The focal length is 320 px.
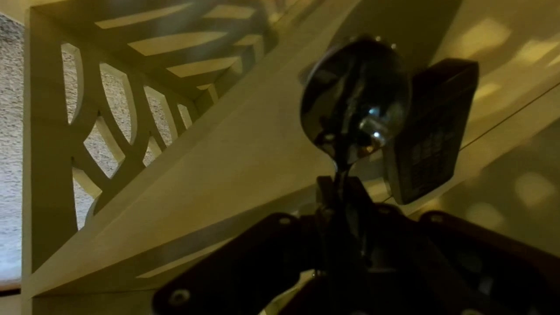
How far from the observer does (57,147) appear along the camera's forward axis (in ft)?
0.84

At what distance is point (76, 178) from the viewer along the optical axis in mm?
258

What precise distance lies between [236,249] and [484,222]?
0.835ft

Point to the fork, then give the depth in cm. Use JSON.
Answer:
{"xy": [356, 98], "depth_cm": 12.8}

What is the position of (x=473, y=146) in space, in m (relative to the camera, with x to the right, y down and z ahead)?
(0.169, -0.012, 0.284)

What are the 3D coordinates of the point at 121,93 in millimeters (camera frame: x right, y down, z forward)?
(-203, -85, 407)

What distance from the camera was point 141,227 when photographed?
16.9 cm

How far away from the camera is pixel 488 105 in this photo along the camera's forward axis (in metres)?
0.24

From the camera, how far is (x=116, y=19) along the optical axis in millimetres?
395

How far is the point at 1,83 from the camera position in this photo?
864mm

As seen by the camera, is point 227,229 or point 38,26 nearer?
point 227,229

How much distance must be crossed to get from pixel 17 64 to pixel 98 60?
67.6 centimetres

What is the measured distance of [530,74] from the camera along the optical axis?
8.77 inches

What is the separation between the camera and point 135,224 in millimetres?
165

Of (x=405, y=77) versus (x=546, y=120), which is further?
(x=546, y=120)

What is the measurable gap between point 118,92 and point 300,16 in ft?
0.90

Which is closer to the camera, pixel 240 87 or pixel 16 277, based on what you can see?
pixel 240 87

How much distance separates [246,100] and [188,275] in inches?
2.74
